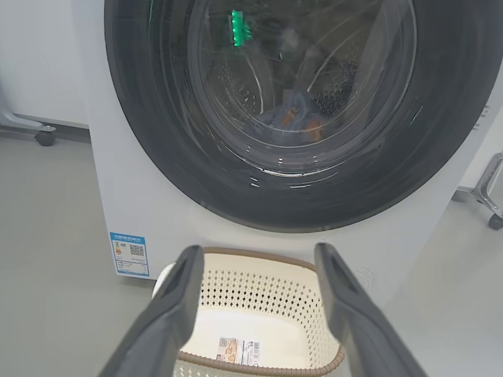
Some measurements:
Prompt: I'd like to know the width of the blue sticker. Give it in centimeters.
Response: 6.3 cm

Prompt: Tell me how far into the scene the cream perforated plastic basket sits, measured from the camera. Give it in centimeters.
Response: 56.9 cm

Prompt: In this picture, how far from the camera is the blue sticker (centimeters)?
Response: 54.1 cm

